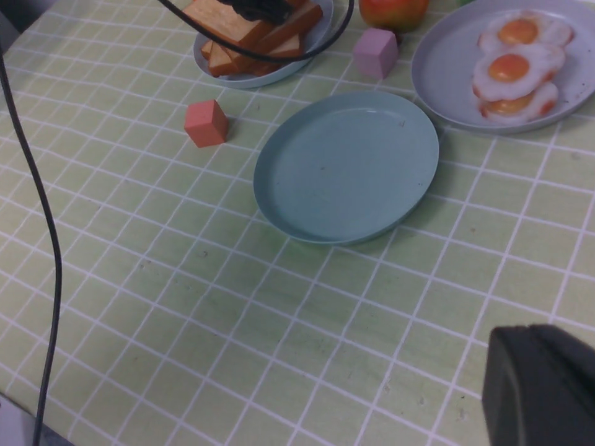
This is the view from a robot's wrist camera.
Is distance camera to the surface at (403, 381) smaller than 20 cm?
no
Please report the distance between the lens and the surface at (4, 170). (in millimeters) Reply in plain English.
Relative to the camera, the surface at (4, 170) sits at a depth of 774 mm.
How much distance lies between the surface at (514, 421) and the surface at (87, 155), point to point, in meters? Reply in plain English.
A straight line from the surface at (514, 421) to the surface at (87, 155) would be 0.724 m long.
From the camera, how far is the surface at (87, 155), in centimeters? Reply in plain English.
The depth of the surface at (87, 155) is 73.2 cm.
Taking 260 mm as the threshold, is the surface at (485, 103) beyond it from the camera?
yes
